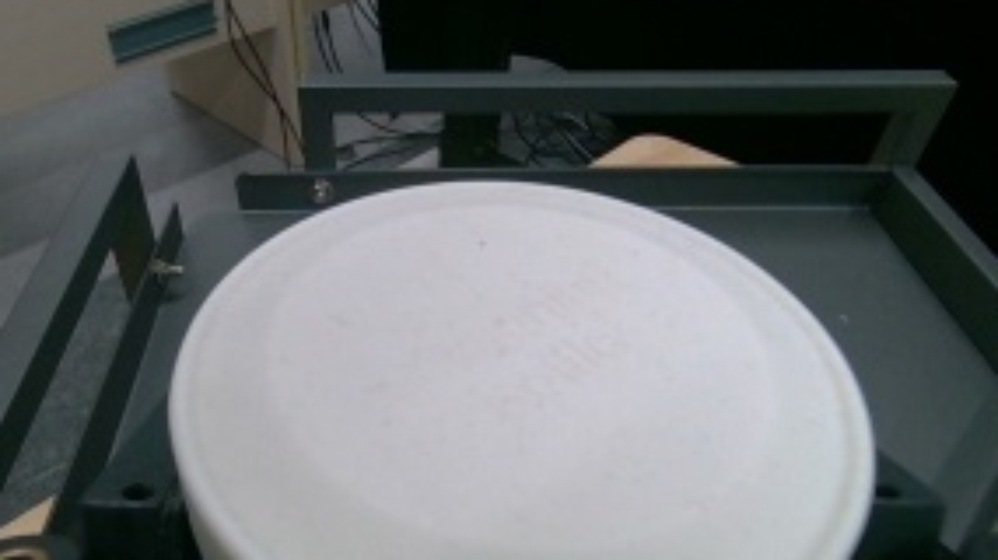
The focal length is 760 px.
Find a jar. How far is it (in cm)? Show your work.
Position in the image: (516, 477)
Opposite edges: (183, 486), (873, 486)
Size in the image = 873 - 183 = 690 px
Physical size ≈ 5.5 cm
Distance from the camera = focal length * physical size / size in the image = 760 * 5.5 / 690 = 6.1 cm
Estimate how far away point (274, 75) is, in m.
1.65
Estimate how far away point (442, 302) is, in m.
0.07
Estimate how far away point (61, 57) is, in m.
1.34
